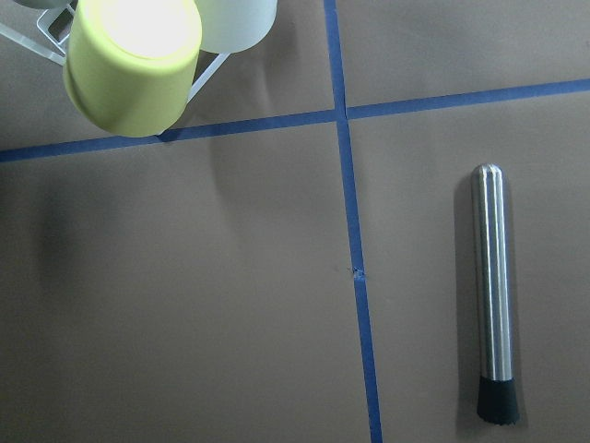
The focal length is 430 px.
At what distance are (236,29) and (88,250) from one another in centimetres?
22.6

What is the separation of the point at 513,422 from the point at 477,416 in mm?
27

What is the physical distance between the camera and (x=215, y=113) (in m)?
0.36

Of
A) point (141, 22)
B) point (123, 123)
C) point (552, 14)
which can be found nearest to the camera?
point (141, 22)

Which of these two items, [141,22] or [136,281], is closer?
[141,22]

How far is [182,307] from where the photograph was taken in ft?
1.21

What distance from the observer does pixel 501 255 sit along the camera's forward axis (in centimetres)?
34.2

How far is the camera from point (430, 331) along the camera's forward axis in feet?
1.19

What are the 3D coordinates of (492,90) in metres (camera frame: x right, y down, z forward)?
(0.161, -0.108, 0.349)

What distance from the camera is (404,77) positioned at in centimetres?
35.0

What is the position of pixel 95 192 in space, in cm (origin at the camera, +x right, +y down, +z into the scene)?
(-16.9, -2.7, 36.2)

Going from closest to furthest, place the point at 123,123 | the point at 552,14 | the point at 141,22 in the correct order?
the point at 141,22 < the point at 123,123 < the point at 552,14

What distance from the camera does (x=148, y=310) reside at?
36.8 centimetres

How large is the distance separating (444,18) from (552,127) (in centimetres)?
12.5

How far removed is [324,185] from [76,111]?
0.22 metres

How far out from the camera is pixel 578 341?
361 millimetres

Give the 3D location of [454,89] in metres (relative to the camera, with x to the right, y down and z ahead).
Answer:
(0.129, -0.109, 0.350)

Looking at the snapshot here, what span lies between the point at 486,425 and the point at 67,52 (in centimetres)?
41.5

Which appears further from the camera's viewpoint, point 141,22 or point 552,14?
point 552,14

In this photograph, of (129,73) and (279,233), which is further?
(279,233)

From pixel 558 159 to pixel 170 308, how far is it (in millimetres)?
347

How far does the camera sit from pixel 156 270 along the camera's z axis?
0.37 meters

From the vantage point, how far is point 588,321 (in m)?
0.36
